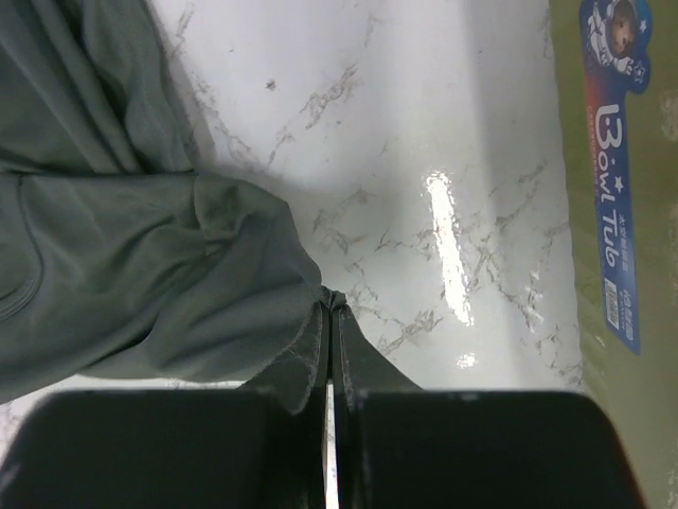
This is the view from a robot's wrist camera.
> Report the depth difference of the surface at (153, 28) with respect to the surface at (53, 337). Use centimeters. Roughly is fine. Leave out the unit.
-4
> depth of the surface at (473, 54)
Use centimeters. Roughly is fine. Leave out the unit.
20
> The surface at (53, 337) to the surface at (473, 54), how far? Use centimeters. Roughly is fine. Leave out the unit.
30
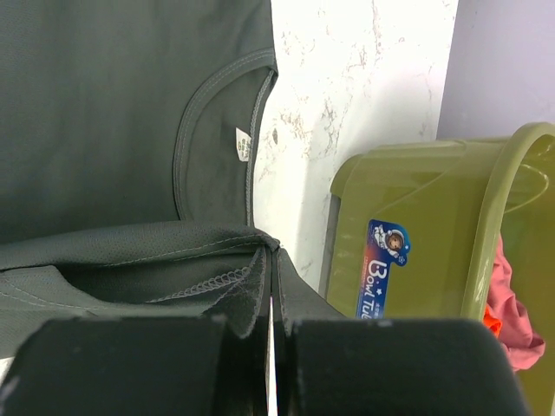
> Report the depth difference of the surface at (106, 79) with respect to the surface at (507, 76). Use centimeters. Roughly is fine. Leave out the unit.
-25
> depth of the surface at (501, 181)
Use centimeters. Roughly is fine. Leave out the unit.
21
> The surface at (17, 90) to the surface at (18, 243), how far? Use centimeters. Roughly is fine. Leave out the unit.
9
